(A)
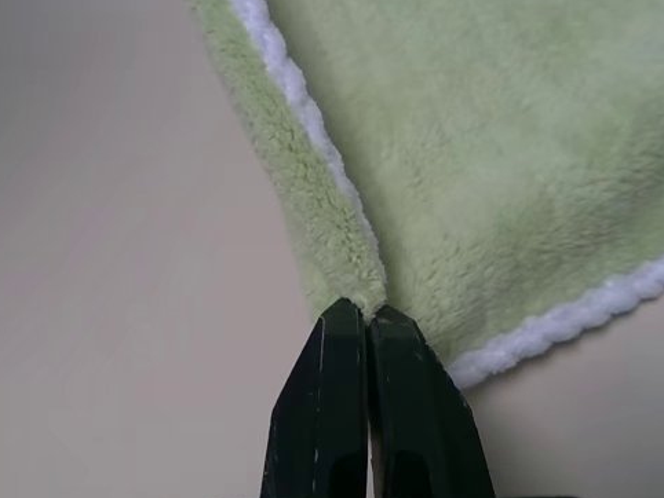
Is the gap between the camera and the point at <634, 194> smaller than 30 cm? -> yep
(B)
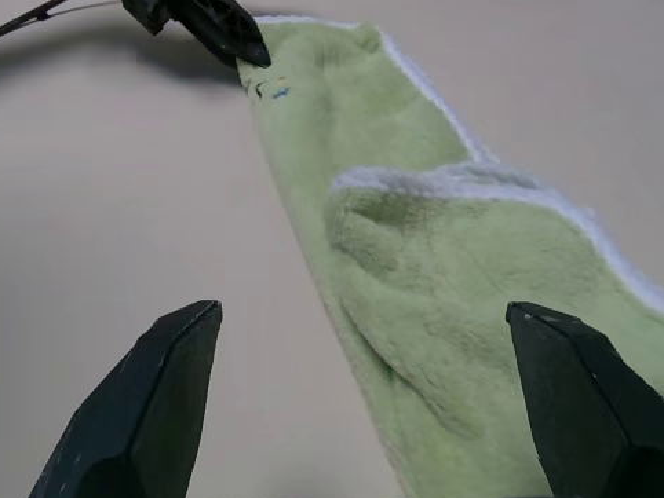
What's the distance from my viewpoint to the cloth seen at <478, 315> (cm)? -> roughly 21.4 cm
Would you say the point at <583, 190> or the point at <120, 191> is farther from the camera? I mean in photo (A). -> the point at <120, 191>
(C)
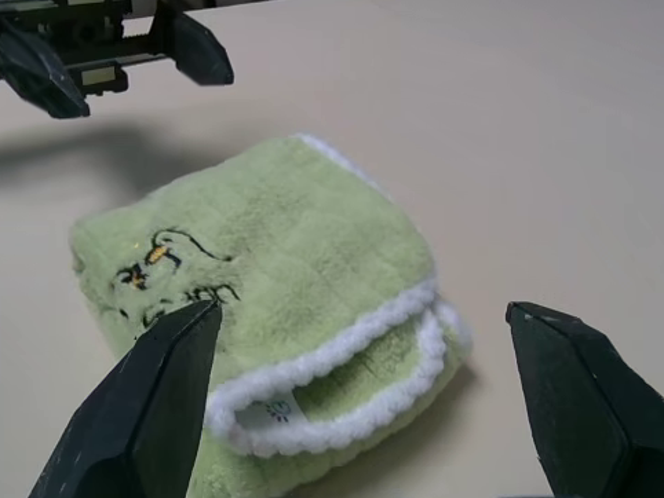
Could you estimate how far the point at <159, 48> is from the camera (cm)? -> roughly 33.1 cm
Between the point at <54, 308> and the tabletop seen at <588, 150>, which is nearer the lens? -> the point at <54, 308>
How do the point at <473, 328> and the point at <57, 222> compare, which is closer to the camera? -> the point at <473, 328>
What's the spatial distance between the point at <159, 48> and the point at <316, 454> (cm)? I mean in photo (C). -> roughly 26.3 cm
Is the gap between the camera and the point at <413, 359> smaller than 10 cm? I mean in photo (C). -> nope
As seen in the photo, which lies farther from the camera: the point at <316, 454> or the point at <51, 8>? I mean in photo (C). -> the point at <51, 8>
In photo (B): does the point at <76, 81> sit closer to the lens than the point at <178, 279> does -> nope
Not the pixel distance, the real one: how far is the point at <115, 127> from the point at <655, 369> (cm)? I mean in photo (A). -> roughly 18.2 cm
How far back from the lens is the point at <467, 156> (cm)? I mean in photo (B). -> roughly 30.1 cm
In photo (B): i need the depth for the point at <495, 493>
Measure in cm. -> roughly 17.0 cm
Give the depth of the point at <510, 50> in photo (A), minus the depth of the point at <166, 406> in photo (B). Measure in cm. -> 7.3 cm
